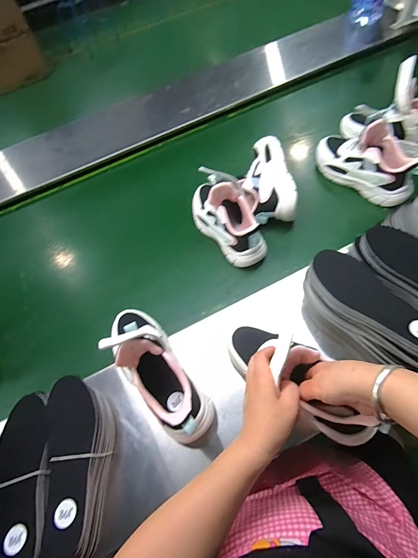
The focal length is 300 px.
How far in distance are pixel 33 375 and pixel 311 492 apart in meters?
0.522

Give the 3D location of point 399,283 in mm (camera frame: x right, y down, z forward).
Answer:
(274, 6, 430)

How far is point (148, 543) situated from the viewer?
27.8 cm

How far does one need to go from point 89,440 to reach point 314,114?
38.42 inches

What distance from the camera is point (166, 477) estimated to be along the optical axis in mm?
429

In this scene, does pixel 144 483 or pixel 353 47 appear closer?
pixel 144 483

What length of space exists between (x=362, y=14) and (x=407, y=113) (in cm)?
59.7

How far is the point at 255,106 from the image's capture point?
0.876 m

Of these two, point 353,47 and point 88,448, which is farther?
point 353,47

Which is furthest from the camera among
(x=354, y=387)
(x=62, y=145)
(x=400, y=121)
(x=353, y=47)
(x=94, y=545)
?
(x=353, y=47)

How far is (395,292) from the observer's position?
0.423 meters

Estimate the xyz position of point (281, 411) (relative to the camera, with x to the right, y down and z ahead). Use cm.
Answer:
(7.9, 14.5, 32.7)

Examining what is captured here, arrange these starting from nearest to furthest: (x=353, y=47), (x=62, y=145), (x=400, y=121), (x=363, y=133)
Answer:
1. (x=363, y=133)
2. (x=400, y=121)
3. (x=62, y=145)
4. (x=353, y=47)

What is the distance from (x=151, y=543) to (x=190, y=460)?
0.169 m

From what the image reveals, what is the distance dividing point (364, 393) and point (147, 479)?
329 mm

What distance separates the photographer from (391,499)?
0.432 m

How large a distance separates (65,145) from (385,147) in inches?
33.87

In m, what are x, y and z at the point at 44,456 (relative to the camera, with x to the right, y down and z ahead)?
(-0.226, 0.244, 0.410)

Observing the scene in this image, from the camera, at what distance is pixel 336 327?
0.484m

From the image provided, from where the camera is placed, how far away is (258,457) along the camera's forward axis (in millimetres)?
310

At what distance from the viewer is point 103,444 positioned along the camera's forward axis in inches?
16.57

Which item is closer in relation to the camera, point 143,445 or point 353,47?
point 143,445

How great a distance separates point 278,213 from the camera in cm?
61.7
